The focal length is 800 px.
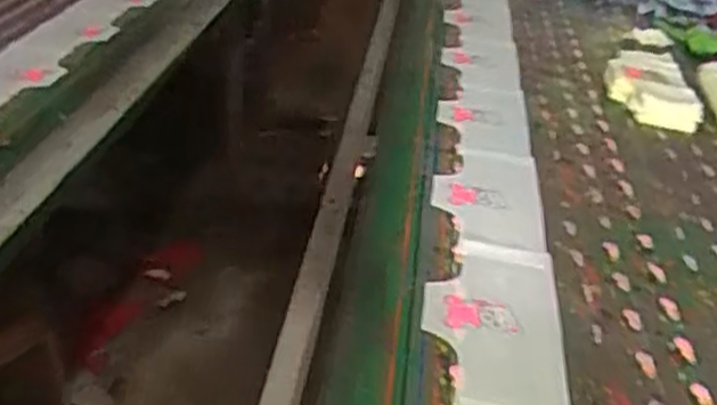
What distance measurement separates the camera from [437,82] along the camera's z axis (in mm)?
1537

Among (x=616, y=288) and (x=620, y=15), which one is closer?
(x=616, y=288)

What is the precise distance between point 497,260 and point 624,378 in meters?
0.23

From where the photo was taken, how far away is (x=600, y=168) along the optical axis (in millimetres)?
1242

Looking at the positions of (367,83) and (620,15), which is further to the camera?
(620,15)

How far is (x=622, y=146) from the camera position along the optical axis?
1.35 m

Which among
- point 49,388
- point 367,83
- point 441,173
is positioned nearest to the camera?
point 441,173

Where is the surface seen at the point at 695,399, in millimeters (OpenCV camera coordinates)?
(343, 201, 819)

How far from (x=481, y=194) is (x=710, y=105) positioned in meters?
0.58

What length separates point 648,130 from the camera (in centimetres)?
144.6

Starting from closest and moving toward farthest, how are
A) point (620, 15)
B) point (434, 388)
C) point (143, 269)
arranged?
point (434, 388) → point (620, 15) → point (143, 269)

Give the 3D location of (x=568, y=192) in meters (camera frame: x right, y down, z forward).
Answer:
(0.305, -0.015, 1.173)

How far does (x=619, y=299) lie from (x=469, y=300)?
0.18 meters

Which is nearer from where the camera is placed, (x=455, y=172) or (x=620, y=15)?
(x=455, y=172)

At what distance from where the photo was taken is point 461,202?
3.675ft

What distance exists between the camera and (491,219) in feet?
3.58

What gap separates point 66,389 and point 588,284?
53.24 inches

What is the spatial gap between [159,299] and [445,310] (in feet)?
5.16

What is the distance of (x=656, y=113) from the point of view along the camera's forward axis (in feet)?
4.79

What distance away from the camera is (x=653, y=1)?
2120 mm

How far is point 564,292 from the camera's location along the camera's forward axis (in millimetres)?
959

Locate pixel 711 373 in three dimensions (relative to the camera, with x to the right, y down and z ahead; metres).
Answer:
(0.377, 0.183, 0.861)

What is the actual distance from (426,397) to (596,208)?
50.3cm
